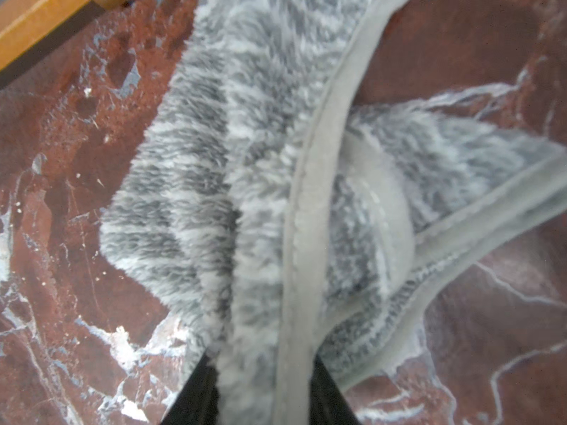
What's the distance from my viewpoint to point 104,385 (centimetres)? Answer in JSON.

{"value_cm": 12.4}

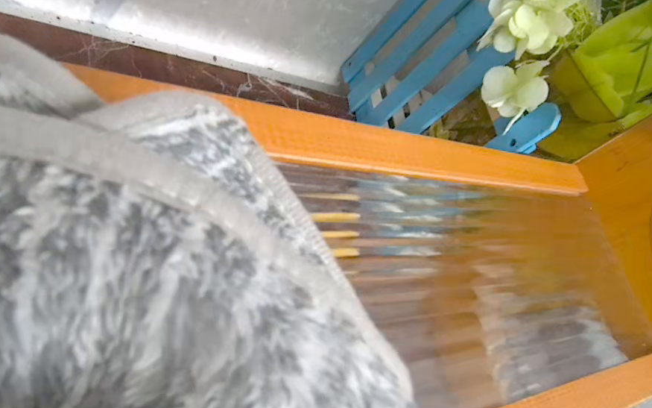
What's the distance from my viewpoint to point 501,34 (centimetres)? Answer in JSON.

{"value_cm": 36.3}

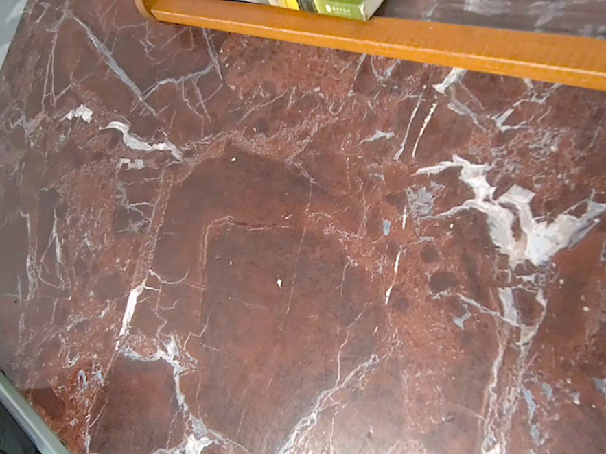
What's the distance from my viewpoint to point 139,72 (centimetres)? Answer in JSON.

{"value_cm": 43.5}

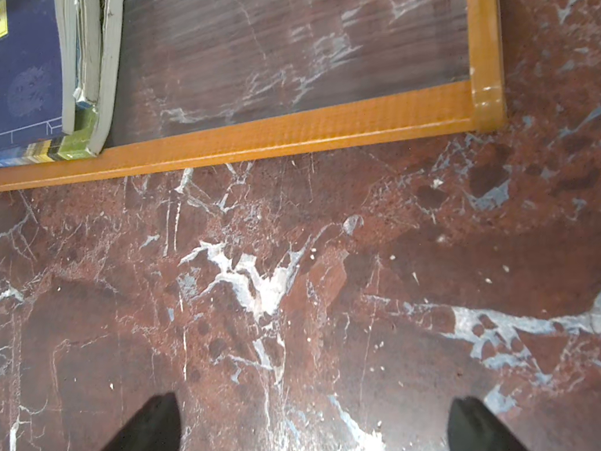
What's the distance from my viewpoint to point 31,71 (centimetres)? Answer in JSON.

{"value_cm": 29.3}

